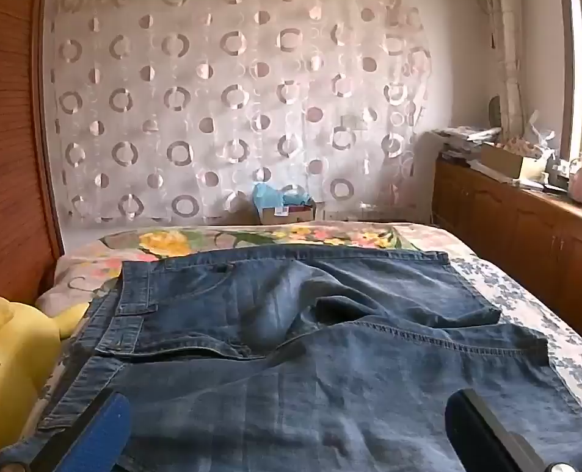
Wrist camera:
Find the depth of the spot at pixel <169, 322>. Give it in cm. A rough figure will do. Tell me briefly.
43 centimeters, roughly.

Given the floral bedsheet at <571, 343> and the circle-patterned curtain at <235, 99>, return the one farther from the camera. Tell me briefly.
The circle-patterned curtain, by depth.

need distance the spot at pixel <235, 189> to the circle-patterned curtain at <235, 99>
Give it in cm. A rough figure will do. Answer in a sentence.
That's roughly 52 centimeters.

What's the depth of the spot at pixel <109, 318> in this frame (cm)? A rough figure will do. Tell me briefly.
Roughly 44 centimeters.

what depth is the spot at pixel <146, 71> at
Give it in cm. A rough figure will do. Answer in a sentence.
I'd say 183 centimeters.

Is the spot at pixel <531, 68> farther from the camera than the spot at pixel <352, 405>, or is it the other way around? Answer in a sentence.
The spot at pixel <531, 68> is the farther one.

